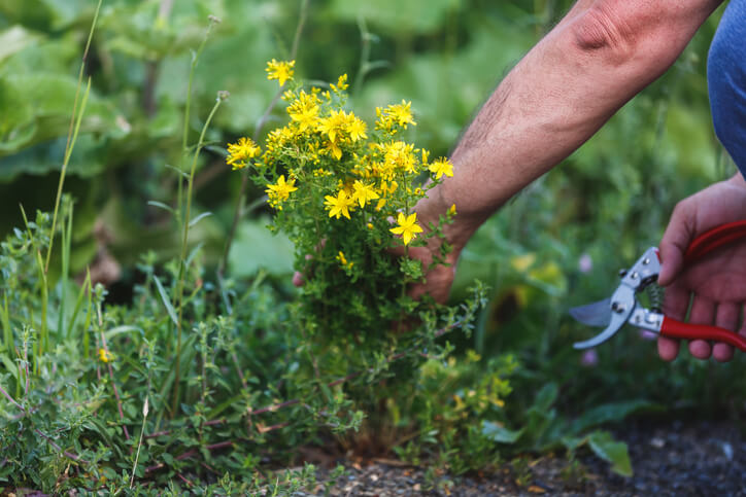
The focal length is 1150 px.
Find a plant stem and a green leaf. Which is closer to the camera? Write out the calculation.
Plant stem: at (183, 251), depth ~ 91.4 cm
Green leaf: at (610, 414), depth ~ 114.0 cm
Depths: 91.4 < 114.0
Answer: plant stem
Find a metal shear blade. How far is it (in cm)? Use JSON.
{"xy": [616, 316], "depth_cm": 103.5}
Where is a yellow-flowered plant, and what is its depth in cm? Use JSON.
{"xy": [345, 201], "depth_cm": 84.9}
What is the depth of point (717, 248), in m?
1.075
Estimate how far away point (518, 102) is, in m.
0.892
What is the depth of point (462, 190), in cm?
90.8
